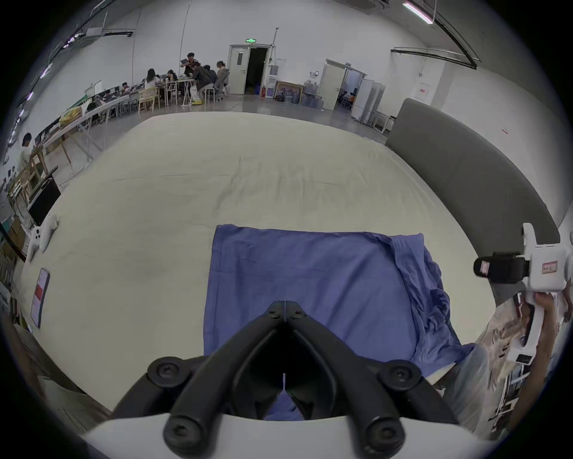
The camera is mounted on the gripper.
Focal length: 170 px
The spot at pixel (359, 282) appears at a camera distance of 30.4 centimeters.
Ranking the spot at pixel (317, 113) and the shirt at (310, 279) by depth, the farther comes out as the spot at pixel (317, 113).
Taking depth into account, the shirt at (310, 279) and the spot at pixel (317, 113) are 583.9 centimeters apart.
The distance separating the spot at pixel (422, 322) and the spot at pixel (224, 89) is roughly 645.9 centimeters.
As the crow flies, the spot at pixel (186, 275) to the spot at pixel (359, 282) is 31.9 centimeters.
